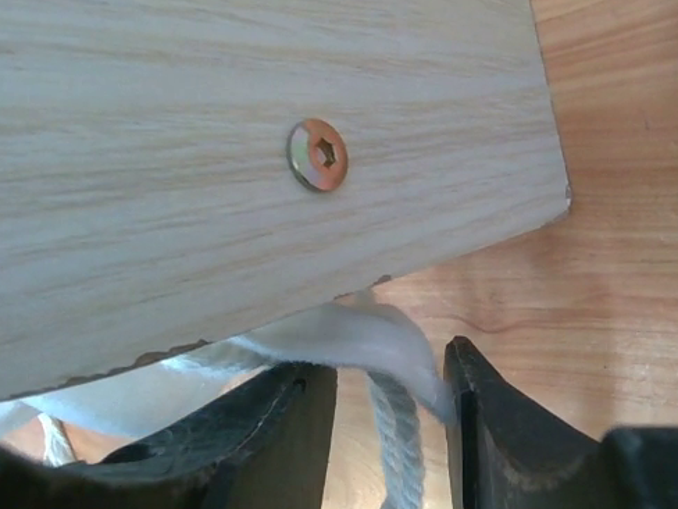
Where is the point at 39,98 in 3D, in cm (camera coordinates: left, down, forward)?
(3.3, -1.8, 7.2)

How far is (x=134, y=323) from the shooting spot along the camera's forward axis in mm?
75

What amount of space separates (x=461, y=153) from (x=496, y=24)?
0.04m

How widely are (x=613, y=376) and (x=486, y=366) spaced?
0.257ft

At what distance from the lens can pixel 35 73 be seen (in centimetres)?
7.2

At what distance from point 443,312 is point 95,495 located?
0.17m

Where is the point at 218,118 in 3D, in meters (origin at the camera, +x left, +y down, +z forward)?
(0.017, -0.019, 0.088)

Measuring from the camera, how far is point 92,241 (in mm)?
73

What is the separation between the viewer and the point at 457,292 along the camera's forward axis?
203 mm

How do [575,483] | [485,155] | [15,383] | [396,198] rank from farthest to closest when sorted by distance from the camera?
1. [485,155]
2. [396,198]
3. [15,383]
4. [575,483]

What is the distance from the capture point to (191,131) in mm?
85

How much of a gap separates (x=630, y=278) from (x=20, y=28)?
0.15m

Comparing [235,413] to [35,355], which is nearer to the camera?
[35,355]

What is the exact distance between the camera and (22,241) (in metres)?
0.07

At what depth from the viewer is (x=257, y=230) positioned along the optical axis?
0.09 metres

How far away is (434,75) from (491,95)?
0.02m

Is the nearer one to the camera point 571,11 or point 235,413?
point 235,413

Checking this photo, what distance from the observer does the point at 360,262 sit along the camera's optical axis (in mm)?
104

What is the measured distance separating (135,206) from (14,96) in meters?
0.02

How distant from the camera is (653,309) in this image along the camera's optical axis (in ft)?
0.52

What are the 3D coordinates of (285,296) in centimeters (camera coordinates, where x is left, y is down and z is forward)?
(0.8, 0.6, 9.1)

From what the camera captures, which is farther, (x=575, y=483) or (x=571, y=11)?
(x=571, y=11)

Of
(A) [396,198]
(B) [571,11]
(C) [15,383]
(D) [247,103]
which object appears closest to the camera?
(C) [15,383]
